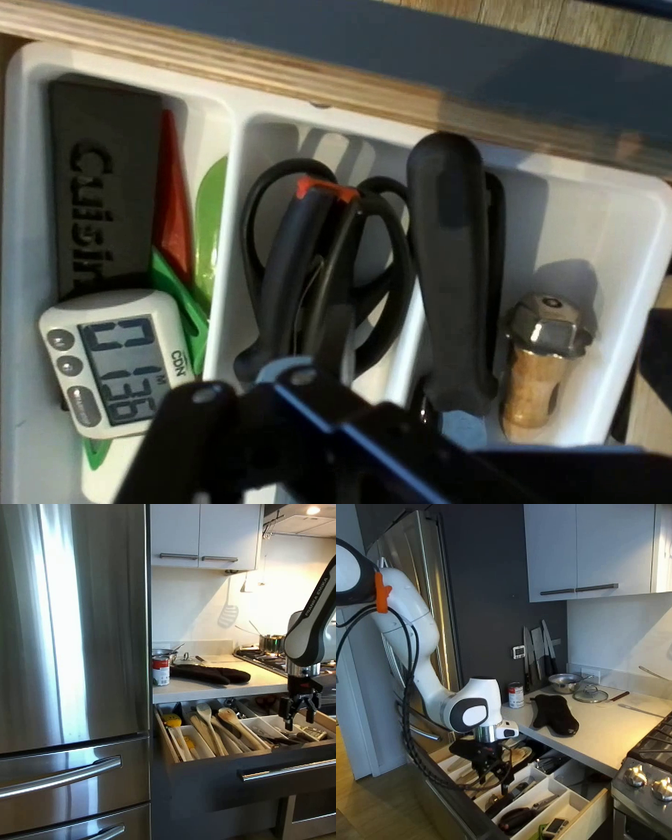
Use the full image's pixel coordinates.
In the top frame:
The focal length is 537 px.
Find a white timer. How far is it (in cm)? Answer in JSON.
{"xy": [117, 364], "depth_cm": 27.1}
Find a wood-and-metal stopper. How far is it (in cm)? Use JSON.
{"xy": [542, 358], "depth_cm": 25.3}
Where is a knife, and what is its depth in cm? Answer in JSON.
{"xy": [446, 270], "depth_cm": 21.4}
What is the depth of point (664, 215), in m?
0.23
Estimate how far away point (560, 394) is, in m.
0.27
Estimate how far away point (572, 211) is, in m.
0.27
